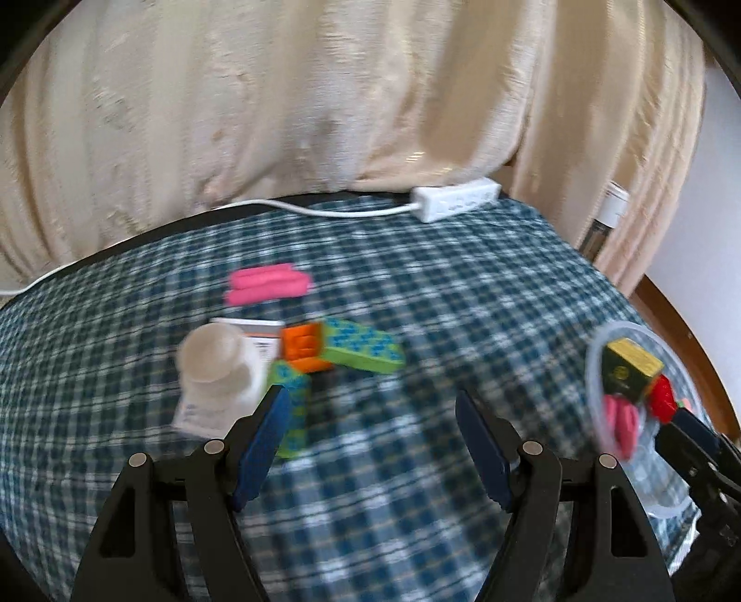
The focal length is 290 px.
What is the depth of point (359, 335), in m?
0.201
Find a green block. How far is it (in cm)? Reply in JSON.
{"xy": [348, 343], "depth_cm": 19.1}
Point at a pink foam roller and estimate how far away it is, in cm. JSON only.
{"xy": [297, 285], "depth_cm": 25.4}
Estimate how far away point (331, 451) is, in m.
0.170
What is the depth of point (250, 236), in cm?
33.1
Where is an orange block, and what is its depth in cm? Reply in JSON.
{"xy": [302, 341], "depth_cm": 20.4}
